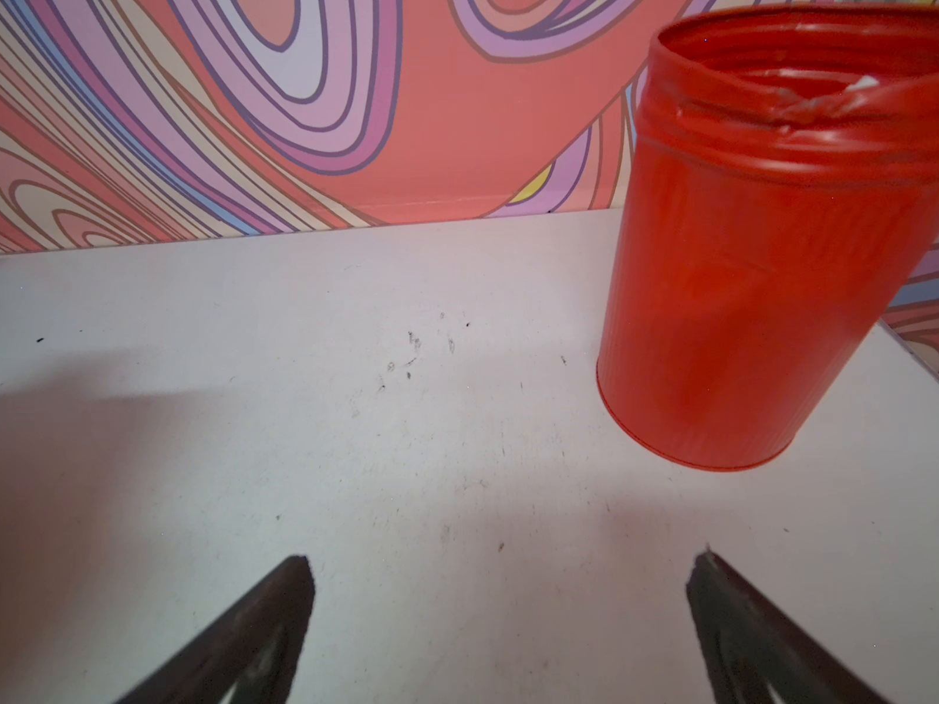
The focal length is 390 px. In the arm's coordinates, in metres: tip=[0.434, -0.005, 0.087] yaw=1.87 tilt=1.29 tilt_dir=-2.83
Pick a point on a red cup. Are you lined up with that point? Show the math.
Red cup: at (753, 291)
Where the gripper would land, going straight down: (510, 656)
Gap right in the image ≈ 0.084 m
Gap up in the image ≈ 0.069 m
Image right, in the arm's axes = (cos(yaw), sin(yaw)) = (cos(1.87), sin(1.87)) = (-0.295, 0.956)
Image up, in the arm's axes = (-sin(yaw), cos(yaw)) = (-0.956, -0.295)
Move = gap right * image right + gap up * image up = 0.084 * (-0.295, 0.956) + 0.069 * (-0.956, -0.295) = (-0.091, 0.060) m
Goal = tip + move = (0.434, -0.005) + (-0.091, 0.060) = (0.343, 0.055) m
Length of the move = sqrt((-0.091)^2 + 0.060^2) = 0.109 m
Lined up (within 0.02 m)? 0.109 >= 0.02, so no
